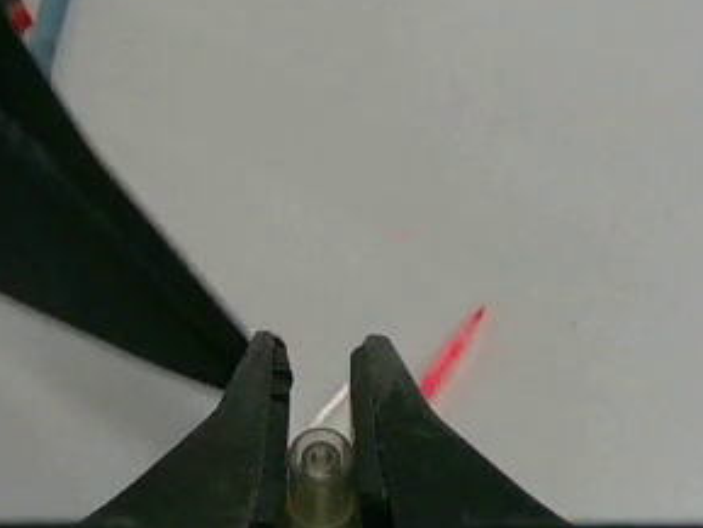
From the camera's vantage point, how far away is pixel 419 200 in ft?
1.199

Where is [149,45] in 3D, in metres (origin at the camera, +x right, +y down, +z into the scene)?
(-0.090, -0.098, 0.420)

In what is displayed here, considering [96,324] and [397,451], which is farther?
[96,324]

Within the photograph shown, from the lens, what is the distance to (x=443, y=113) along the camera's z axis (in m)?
0.379

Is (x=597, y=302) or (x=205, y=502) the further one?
(x=597, y=302)

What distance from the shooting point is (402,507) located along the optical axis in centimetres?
8.3

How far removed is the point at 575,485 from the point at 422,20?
19.7 centimetres

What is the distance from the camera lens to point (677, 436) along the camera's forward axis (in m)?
0.315

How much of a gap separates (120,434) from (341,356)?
86mm

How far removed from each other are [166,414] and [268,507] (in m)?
0.274

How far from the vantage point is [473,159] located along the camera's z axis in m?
0.368

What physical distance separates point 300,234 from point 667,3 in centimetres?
17.4

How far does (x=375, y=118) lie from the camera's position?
15.09 inches

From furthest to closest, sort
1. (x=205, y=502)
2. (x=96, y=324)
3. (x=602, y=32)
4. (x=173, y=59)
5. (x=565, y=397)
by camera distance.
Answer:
(x=173, y=59), (x=602, y=32), (x=565, y=397), (x=96, y=324), (x=205, y=502)

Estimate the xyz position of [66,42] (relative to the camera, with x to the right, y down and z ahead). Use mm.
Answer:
(-130, -101, 430)

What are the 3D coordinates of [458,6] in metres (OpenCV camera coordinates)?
(0.045, -0.108, 0.397)

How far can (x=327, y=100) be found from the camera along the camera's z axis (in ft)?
1.282

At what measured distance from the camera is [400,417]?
10.8 cm

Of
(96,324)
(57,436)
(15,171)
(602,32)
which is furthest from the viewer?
(602,32)

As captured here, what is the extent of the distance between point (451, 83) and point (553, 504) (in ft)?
0.548

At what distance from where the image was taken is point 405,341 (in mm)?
345

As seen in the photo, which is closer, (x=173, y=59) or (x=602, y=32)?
(x=602, y=32)

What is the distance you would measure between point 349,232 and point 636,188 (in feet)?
0.352
